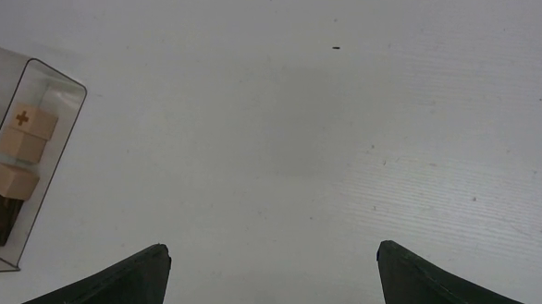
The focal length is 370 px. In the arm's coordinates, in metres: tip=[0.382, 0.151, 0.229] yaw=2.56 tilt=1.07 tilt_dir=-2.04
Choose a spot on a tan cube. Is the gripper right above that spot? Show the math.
Tan cube: at (13, 182)
Spot straight below the gripper: (325, 262)
Gap right in the image ≈ -0.336 m
Gap up in the image ≈ 0.090 m
Image right, in the arm's axes = (cos(yaw), sin(yaw)) = (cos(2.56), sin(2.56)) = (-0.836, 0.549)
Image up, in the arm's axes = (-sin(yaw), cos(yaw)) = (-0.549, -0.836)
Move = gap right × image right + gap up × image up = -0.336 × (-0.836, 0.549) + 0.090 × (-0.549, -0.836) = (0.231, -0.260) m
Goal = tip + move = (0.382, 0.151) + (0.231, -0.260) = (0.613, -0.109) m
Length of the move = √(0.231² + (-0.260)²) = 0.348 m
Lined up (within 0.02 m)? 0.348 ≥ 0.02, so no
